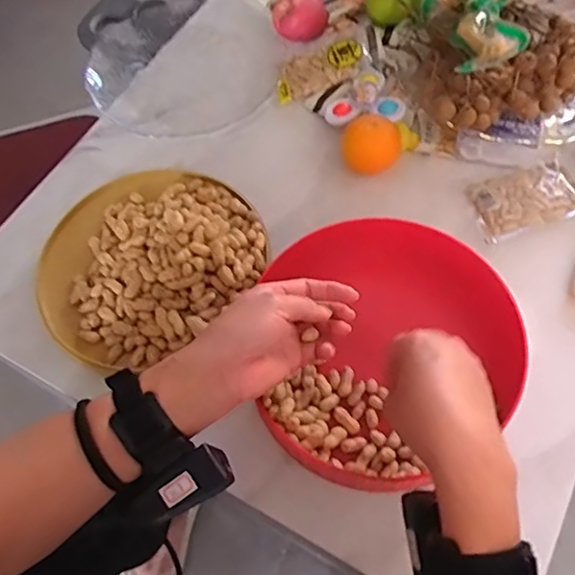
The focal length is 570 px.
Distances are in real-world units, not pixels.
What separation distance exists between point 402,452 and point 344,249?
7.49 inches

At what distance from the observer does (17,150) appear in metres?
0.916

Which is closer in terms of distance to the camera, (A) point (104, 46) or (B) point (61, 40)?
(A) point (104, 46)

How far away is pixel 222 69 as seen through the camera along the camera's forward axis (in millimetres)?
726

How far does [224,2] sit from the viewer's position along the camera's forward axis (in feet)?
2.584

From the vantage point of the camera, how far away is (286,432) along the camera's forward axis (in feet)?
1.638

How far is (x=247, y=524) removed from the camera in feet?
2.767

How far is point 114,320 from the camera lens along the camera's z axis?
561 millimetres

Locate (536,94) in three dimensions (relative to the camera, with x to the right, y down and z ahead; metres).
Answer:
(0.278, -0.215, 0.635)

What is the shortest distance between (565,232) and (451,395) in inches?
12.92

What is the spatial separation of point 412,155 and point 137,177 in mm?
312

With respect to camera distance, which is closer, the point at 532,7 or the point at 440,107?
the point at 440,107

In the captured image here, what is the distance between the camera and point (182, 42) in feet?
2.473

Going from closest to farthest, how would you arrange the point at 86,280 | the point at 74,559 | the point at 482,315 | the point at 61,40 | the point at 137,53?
the point at 482,315 < the point at 86,280 < the point at 74,559 < the point at 137,53 < the point at 61,40

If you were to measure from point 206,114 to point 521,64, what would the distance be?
1.181 ft

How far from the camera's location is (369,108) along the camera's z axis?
0.658m

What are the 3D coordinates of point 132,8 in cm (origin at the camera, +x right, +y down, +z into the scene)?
(-23.2, -41.7, 85.0)

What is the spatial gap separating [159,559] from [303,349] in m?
0.468

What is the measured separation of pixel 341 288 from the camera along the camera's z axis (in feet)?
1.566

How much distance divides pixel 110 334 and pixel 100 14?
0.530 m

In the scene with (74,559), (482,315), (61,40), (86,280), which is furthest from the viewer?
(61,40)

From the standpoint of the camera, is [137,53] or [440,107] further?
[137,53]

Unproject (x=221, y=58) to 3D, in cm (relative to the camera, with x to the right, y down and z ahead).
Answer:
(-8.6, -29.8, 73.9)
